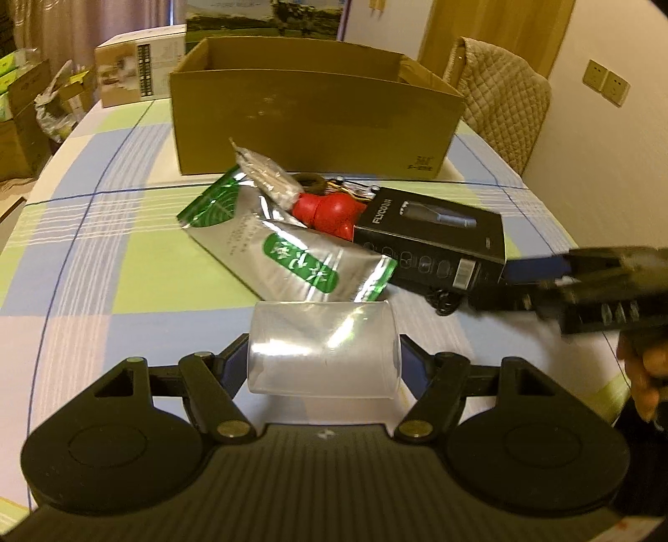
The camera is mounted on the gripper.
How far apart are the point at 504,213 and the point at 269,214 in real space, point to point?
Answer:
The distance of the point at 504,213 from the point at 269,214 is about 12.7 inches.
am i right that the point at 420,335 is further from camera than the point at 387,193
Write 1 for yes and 0 for no.
Answer:
0
I'm trying to tell which is farther from the camera, the point at 435,38 or the point at 504,213.
Answer:
Between the point at 504,213 and the point at 435,38, the one that lies farther from the camera is the point at 435,38.
